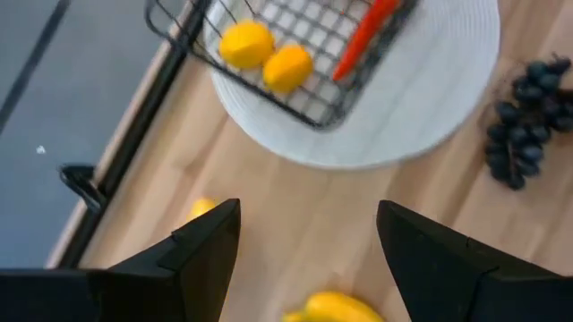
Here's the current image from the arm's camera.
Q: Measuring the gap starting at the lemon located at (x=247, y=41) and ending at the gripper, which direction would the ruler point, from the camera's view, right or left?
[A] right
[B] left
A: [A] right
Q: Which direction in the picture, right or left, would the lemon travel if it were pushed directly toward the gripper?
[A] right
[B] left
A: [A] right
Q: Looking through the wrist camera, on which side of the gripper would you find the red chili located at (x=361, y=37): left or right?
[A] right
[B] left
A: [A] right
